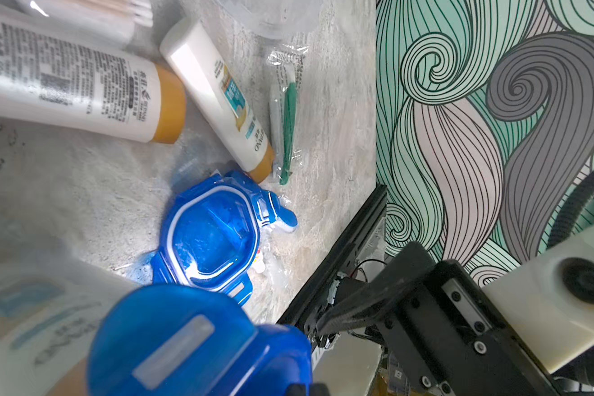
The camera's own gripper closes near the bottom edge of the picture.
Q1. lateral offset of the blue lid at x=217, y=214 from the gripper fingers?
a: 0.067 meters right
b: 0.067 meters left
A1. b

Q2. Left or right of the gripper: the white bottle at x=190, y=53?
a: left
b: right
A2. a

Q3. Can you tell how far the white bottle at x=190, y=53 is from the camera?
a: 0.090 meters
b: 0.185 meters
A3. b

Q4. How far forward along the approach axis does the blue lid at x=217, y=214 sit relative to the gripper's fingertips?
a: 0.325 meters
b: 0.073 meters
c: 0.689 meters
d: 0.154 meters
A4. d

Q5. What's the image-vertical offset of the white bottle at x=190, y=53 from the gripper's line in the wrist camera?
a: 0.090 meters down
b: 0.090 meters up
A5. b

